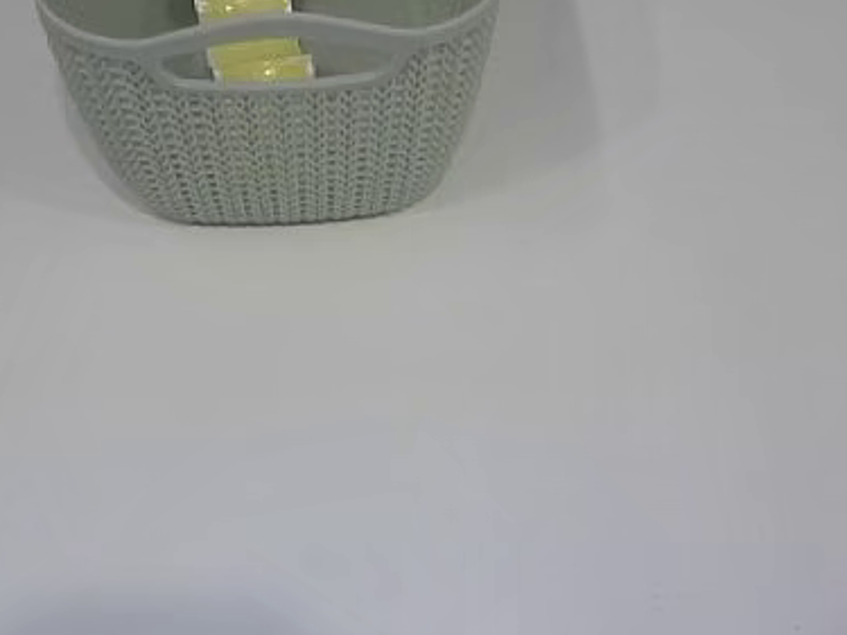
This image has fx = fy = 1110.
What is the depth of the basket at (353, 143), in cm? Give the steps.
True span: about 13.2 cm
Edges: (71, 93), (475, 93)
Span in the image = 475 - 71 = 404 px
Depth = focal length * true span / span in the image = 1110 * 13.2 / 404 = 36.3 cm
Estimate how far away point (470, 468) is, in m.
0.363
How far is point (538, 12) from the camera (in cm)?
48.2
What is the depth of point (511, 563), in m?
0.346
